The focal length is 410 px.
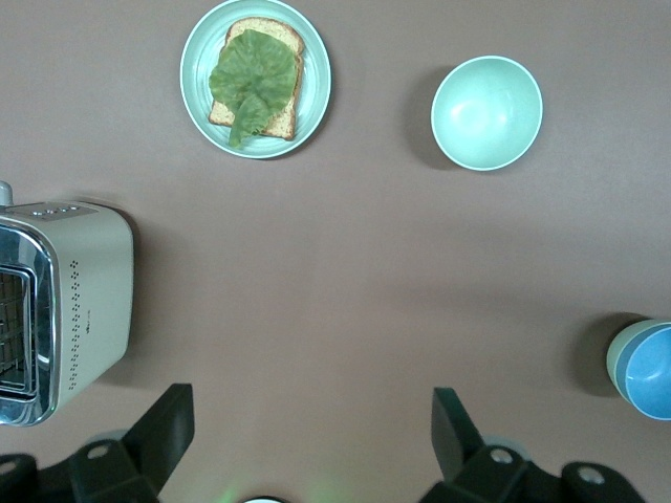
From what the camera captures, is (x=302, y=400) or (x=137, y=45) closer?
(x=137, y=45)

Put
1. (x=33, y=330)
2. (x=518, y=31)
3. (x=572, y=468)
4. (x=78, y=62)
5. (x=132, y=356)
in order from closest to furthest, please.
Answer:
(x=572, y=468), (x=33, y=330), (x=518, y=31), (x=78, y=62), (x=132, y=356)

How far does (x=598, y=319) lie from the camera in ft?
1.954

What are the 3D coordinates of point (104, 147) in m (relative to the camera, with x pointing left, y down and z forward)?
(0.337, -0.156, 0.579)

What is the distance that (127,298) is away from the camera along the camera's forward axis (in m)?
0.592

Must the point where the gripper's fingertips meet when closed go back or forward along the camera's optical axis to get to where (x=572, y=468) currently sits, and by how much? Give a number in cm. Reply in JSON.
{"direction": "back", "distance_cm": 6.6}

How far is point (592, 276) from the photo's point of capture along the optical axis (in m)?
0.583

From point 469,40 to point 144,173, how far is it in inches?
19.05

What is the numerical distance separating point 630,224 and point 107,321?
0.736 meters

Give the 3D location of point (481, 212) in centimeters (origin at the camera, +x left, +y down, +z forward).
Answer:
(-20.2, -6.2, 57.3)

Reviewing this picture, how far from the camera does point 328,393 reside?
25.34 inches

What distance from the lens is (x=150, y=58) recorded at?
1.806 ft

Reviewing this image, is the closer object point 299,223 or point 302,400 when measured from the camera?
point 299,223

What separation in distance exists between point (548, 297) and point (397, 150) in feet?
1.010

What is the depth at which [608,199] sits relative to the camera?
56.0 centimetres

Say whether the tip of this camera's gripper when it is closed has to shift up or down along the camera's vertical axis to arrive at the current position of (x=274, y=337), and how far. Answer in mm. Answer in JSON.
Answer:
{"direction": "down", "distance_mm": 65}

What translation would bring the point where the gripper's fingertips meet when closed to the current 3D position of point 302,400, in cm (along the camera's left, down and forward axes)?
(4.8, 17.0, 48.5)

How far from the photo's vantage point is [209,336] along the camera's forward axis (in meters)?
0.635

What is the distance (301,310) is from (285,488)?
1.055ft

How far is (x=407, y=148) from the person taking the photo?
560mm

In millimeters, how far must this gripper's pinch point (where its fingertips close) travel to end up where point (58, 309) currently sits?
413

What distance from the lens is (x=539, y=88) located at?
48.4 centimetres

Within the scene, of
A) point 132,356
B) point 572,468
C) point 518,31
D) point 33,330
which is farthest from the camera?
point 132,356

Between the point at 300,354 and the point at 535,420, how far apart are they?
0.384 meters

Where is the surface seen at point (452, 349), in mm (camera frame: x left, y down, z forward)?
(-173, 142, 617)

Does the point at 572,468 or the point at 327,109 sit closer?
the point at 572,468

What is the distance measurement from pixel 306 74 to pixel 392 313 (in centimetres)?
35.7
